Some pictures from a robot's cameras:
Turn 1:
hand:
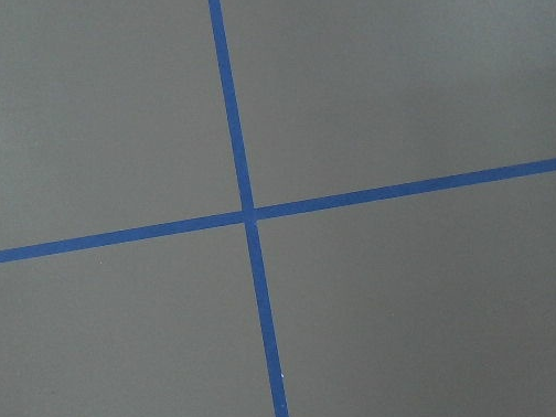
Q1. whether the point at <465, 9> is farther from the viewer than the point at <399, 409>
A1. yes

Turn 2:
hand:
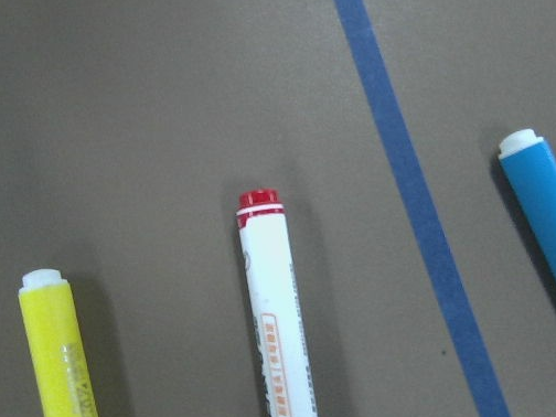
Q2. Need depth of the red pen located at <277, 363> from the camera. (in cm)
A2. 15.6 cm

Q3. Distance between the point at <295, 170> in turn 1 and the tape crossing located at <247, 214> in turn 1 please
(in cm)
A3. 5.5 cm

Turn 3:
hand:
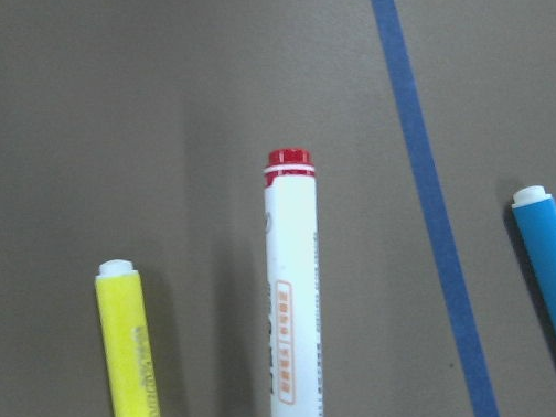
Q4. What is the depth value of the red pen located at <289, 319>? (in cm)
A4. 13.3 cm

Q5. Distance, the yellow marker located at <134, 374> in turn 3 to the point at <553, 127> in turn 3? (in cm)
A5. 19.7 cm

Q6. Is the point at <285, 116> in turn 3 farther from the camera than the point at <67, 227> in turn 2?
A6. yes

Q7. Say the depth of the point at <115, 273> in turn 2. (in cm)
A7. 17.2 cm

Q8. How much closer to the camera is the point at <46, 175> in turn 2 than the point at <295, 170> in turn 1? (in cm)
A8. 25.0 cm

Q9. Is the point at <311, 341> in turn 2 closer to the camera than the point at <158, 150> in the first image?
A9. yes

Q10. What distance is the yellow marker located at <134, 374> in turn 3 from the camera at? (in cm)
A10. 17.8 cm

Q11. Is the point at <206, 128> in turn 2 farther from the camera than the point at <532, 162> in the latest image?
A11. no

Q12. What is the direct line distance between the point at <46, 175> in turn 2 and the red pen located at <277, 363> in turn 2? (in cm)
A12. 10.2 cm

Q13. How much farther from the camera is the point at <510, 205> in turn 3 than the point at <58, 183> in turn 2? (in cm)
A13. 3.9 cm

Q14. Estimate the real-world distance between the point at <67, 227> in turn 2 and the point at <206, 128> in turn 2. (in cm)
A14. 5.9 cm

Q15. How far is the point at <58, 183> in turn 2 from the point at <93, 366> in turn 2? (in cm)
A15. 6.4 cm

